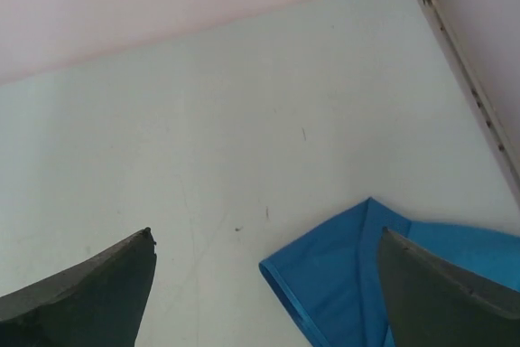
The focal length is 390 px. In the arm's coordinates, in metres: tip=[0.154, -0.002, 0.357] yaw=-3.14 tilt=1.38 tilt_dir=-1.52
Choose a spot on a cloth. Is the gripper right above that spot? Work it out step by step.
Cloth: pixel (320, 273)
Going straight down, the gripper lands at: (333, 344)
Offset right in the picture ≈ -0.012 m
Offset up in the picture ≈ 0.085 m
Picture right, in the arm's axes = (cos(yaw), sin(yaw)) = (cos(-3.14), sin(-3.14)) = (-1.000, -0.002)
Picture up, in the arm's axes = (-sin(yaw), cos(yaw)) = (0.002, -1.000)
Move = offset right · picture right + offset up · picture up = -0.012 · (-1.000, -0.002) + 0.085 · (0.002, -1.000) = (0.012, -0.085) m
Target = tip + move = (0.154, -0.002) + (0.012, -0.085) = (0.166, -0.087) m
Distance to move = √(0.012² + (-0.085)²) = 0.086 m
Lined up (within 0.02 m)? 0.086 ≥ 0.02, so no
